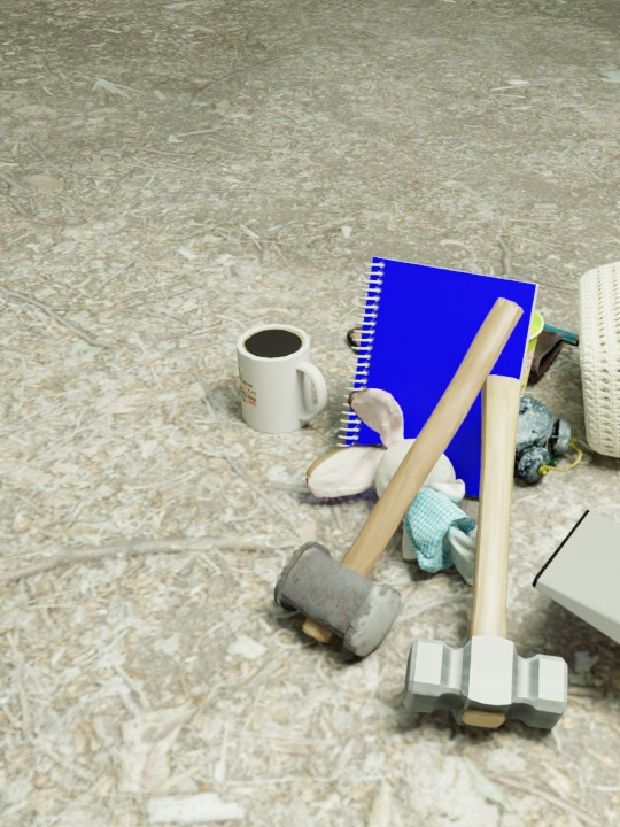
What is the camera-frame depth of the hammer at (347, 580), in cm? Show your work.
Opposite edges: (520, 310), (304, 614)
Real size across the line of sight ~ 31.3 cm
Size in the image = sqrt((520 - 304)**2 + (614 - 310)**2) = 373 px
Focal length ~ 1050 px
Depth = focal length * real size / size in the image = 1050 * 31.3 / 373 = 88.1 cm
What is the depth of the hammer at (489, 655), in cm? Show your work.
Opposite edges: (516, 380), (433, 712)
Real size across the line of sight ~ 28.2 cm
Size in the image = sqrt((516 - 433)**2 + (712 - 380)**2) = 342 px
Depth = focal length * real size / size in the image = 1050 * 28.2 / 342 = 86.6 cm
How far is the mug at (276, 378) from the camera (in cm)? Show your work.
Opposite edges: (280, 324), (280, 433)
Real size across the line of sight ~ 11.4 cm
Size in the image = 433 - 324 = 109 px
Depth = focal length * real size / size in the image = 1050 * 11.4 / 109 = 109.8 cm
